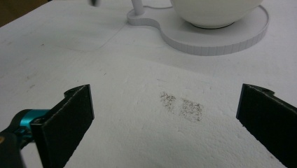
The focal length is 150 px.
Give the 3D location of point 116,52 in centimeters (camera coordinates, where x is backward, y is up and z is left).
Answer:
(-26.1, 5.4, 5.5)

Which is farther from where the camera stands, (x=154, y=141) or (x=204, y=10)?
(x=204, y=10)

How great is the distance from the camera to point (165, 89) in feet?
0.610

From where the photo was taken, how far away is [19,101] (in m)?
0.226

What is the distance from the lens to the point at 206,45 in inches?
8.18

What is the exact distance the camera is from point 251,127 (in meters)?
0.082

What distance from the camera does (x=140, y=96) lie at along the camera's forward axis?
0.607 feet

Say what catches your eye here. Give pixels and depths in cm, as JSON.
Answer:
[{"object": "bowl", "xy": [214, 10], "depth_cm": 18.9}]

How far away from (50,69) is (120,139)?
8.00 inches

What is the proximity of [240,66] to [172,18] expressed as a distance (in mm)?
153

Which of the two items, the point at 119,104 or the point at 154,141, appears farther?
the point at 119,104

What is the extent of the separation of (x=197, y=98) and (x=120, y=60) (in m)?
0.134

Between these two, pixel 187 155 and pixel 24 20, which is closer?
pixel 187 155

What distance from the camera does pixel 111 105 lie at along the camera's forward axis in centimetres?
18.4

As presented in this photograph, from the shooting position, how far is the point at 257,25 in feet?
0.709

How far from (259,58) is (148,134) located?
0.551 ft

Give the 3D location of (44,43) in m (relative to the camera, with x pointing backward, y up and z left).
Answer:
(-0.347, 0.094, 0.238)

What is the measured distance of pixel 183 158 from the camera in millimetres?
129
